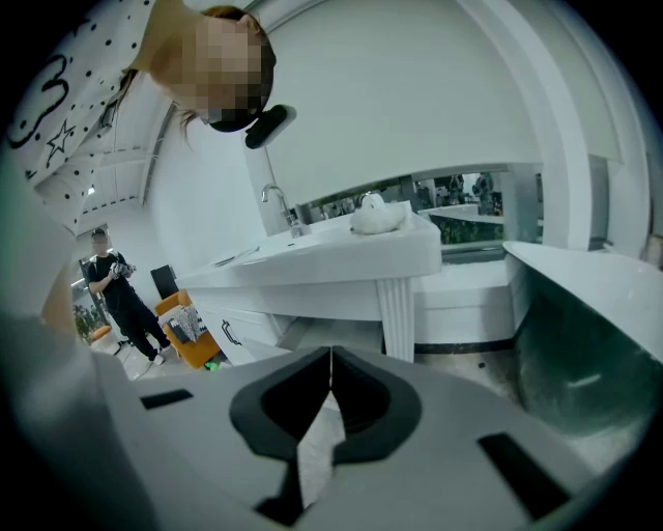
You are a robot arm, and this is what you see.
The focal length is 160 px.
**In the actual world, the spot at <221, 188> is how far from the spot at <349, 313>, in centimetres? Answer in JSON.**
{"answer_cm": 126.8}

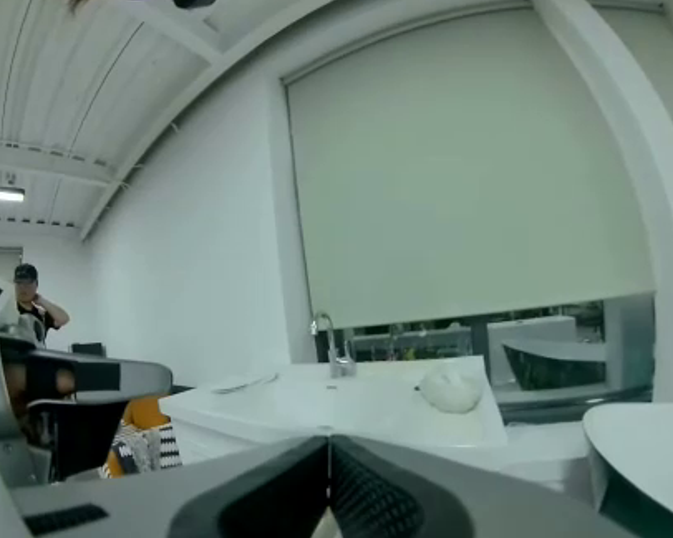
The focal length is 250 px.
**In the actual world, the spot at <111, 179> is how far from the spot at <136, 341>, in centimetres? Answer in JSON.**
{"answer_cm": 134.1}

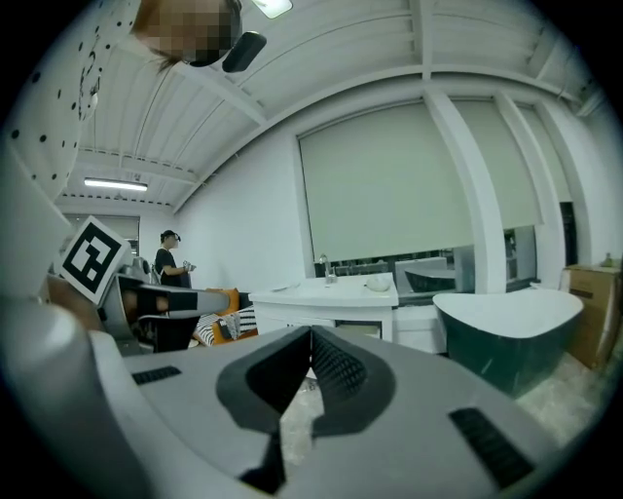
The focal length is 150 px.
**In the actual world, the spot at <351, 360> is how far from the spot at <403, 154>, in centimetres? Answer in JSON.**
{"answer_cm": 186.9}

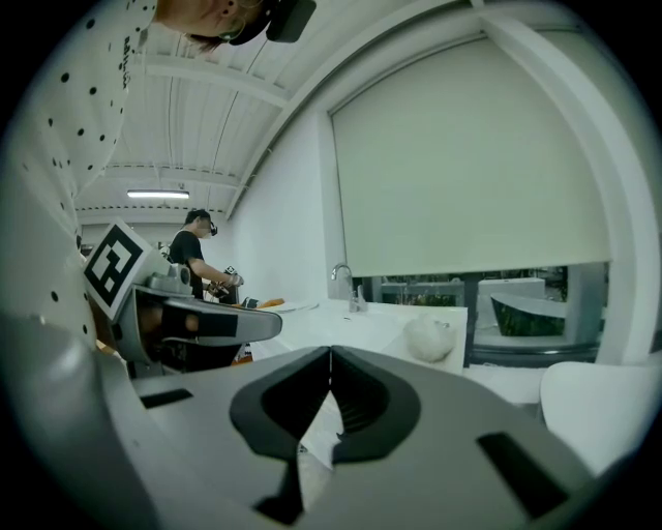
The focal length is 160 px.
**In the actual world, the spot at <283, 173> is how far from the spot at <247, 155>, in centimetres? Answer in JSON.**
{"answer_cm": 129.1}

